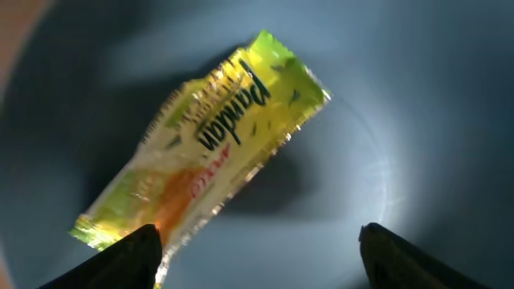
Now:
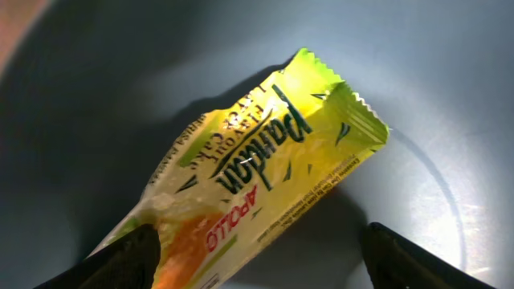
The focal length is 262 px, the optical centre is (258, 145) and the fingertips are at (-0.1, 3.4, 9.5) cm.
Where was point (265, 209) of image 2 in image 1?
[236, 160]
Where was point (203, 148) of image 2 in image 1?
[185, 112]
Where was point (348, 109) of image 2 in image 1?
[299, 78]
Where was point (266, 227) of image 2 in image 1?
[238, 172]
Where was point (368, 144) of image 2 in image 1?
[311, 104]
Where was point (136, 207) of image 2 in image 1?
[132, 161]
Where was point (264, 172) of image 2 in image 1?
[235, 132]
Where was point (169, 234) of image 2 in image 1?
[160, 185]
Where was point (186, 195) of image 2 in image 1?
[172, 152]
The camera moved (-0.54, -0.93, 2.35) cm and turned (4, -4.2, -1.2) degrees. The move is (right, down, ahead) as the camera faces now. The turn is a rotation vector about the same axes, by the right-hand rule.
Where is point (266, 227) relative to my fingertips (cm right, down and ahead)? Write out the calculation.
Match in image 1: (238, 172)
Lens distortion: small
Corrected for the turn = (238, 172) rotated by (-4, 4.2, 1.2) degrees = (256, 190)
Shift in y = 190 − 227 = -37 px
Pixels from centre = 190 − 145 = 45 px
Depth = (focal length × move down − pixels from centre × move ahead) ÷ shift = (262 × (-0.93) − 45 × 2.35) ÷ (-37) = (-243.66 − 105.75) ÷ (-37) = -349.41 ÷ (-37) = 9.4 cm
Right of the camera = (x − centre x) × depth ÷ focal length = (266 − 258) × 9.4 ÷ 262 = 0.3 cm
Down from the camera = (y − centre y) × depth ÷ focal length = (227 − 145) × 9.4 ÷ 262 = 2.9 cm
From the fingertips = (right, down, depth) − fingertips = (0.3, 2.9, 9.4) − (-0.1, 3.4, 9.5) = (0.4, -0.5, -0.1) cm
Between the fingers? yes
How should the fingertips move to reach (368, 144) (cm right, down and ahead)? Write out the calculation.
Match in image 1: (311, 104)
Lens distortion: small
Corrected for the turn = (311, 104) rotated by (-4, 4.2, 1.2) degrees = (331, 123)
Shift in x = 331 − 368 = -37 px
Pixels from centre = 331 − 258 = 73 px
Depth = (focal length × move right − pixels from centre × move ahead) ÷ shift = (262 × (-0.54) − 73 × 2.35) ÷ (-37) = (-141.48 − 171.55) ÷ (-37) = -313.03 ÷ (-37) = 8.5 cm
Right of the camera = (x − centre x) × depth ÷ focal length = (368 − 258) × 8.5 ÷ 262 = 3.6 cm
Down from the camera = (y − centre y) × depth ÷ focal length = (144 − 145) × 8.5 ÷ 262 = 0.0 cm
From the fingertips = (right, down, depth) − fingertips = (3.6, 0.0, 8.5) − (-0.1, 3.4, 9.5) = (3.7, -3.4, -1.0) cm
Between the fingers? no
